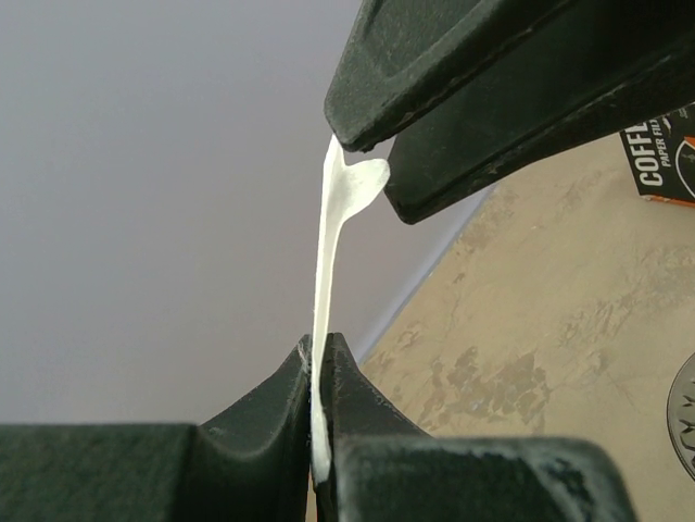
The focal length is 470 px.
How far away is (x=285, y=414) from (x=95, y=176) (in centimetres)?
58.7

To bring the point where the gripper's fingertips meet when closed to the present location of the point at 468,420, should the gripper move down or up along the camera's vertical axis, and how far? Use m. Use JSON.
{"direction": "down", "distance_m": 0.163}

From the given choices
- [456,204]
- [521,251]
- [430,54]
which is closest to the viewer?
[430,54]

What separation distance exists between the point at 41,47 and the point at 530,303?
2.177 feet

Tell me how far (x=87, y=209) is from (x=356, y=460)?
0.633 meters

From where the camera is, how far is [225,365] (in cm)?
68.7

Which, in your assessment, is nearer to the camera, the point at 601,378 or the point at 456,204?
the point at 601,378

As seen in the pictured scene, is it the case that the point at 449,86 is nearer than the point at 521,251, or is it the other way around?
the point at 449,86

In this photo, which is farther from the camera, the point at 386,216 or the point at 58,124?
the point at 386,216

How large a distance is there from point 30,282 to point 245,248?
0.267 metres

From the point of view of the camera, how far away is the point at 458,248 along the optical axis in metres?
0.802

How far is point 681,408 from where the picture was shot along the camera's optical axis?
230 mm

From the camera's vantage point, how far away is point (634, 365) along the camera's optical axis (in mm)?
463

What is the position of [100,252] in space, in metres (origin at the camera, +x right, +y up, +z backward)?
(-0.312, 0.010, -0.587)

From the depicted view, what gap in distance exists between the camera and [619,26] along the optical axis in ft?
0.283

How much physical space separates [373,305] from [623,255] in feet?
1.266

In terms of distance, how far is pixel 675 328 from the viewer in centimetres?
46.2

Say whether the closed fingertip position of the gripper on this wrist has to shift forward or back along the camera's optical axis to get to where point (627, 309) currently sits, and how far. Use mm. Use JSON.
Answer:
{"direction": "forward", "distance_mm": 364}

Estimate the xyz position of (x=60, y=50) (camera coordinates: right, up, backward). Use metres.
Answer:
(-0.330, 0.241, -0.534)

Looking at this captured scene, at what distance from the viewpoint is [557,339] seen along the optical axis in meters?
0.545

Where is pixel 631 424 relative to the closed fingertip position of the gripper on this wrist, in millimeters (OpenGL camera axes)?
(272, -126, -280)

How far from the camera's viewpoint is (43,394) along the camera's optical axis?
0.579 metres

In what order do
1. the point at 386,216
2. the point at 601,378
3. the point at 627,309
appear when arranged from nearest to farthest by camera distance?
the point at 601,378, the point at 627,309, the point at 386,216

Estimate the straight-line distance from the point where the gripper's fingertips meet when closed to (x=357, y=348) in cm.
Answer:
66.1

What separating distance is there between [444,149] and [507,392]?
1.661 ft

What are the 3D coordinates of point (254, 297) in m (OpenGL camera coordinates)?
(-0.139, -0.054, -0.696)

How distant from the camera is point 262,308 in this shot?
704mm
